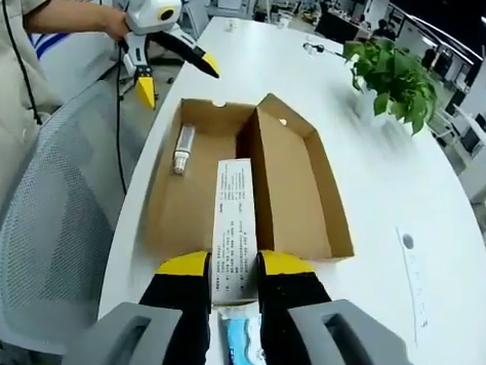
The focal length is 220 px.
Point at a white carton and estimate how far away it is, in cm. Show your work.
Location: (235, 229)
Edge pixels: (213, 232), (254, 232)
Span in the image = 254 - 213 = 41 px
True span ~ 2.6 cm
Depth = focal length * true span / span in the image = 220 * 2.6 / 41 = 14.0 cm
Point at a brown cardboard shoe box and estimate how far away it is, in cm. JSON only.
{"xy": [298, 207], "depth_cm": 32.2}
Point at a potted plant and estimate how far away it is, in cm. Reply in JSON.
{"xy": [390, 77], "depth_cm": 46.3}
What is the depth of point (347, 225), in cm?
31.9
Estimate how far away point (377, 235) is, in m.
0.359
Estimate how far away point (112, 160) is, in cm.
36.4
